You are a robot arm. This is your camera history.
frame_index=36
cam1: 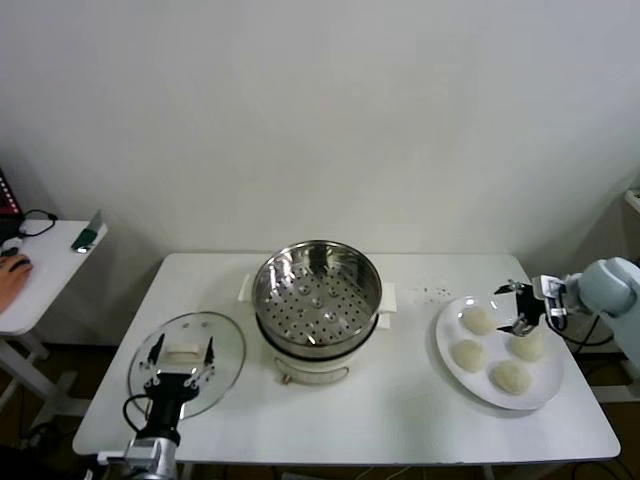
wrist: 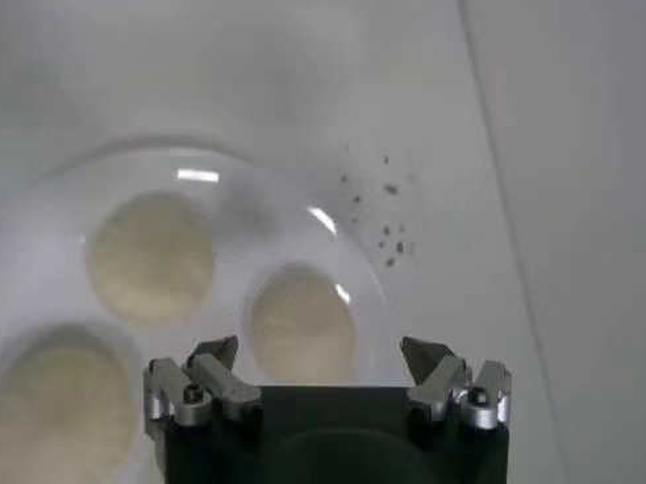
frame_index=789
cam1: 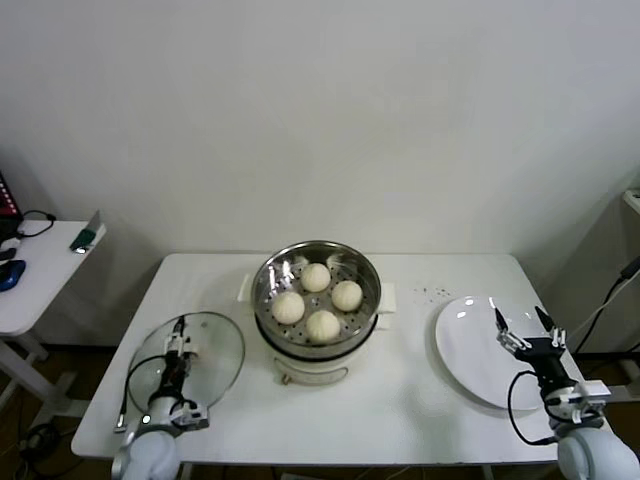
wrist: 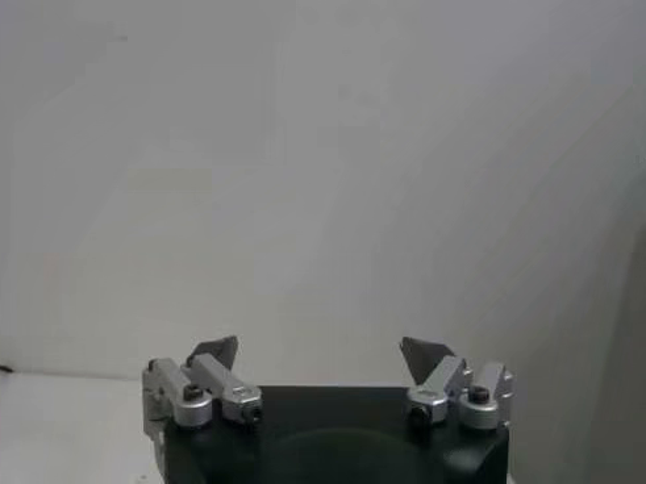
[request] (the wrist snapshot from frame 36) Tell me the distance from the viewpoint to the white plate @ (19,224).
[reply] The camera is 0.255m from the white plate @ (19,224).
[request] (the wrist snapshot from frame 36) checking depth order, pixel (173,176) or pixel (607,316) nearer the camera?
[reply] Pixel (173,176), it seems.
